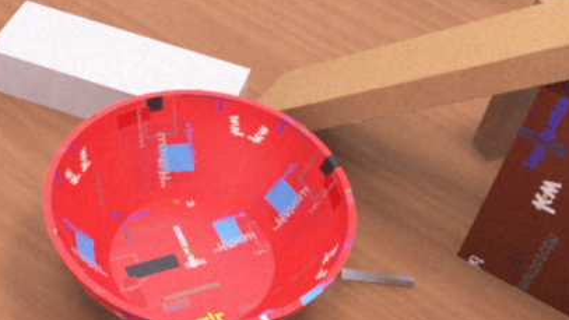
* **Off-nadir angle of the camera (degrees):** 44 degrees
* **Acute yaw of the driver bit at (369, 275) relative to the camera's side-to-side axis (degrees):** 1 degree
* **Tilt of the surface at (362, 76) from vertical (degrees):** 46 degrees
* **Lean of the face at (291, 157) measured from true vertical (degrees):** 26 degrees
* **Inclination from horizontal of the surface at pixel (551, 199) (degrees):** 90 degrees
